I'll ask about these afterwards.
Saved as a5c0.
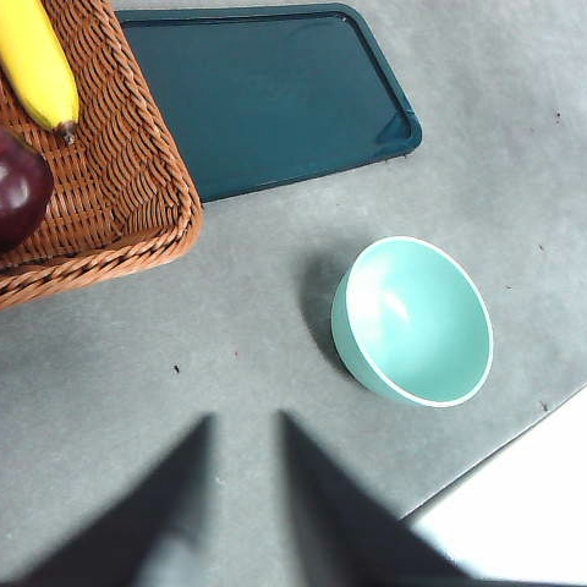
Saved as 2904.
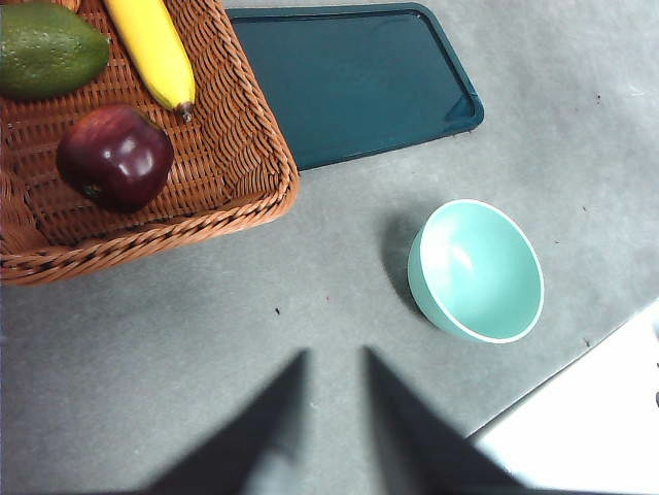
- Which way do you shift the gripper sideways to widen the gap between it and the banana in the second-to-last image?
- Right.
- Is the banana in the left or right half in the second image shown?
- Left.
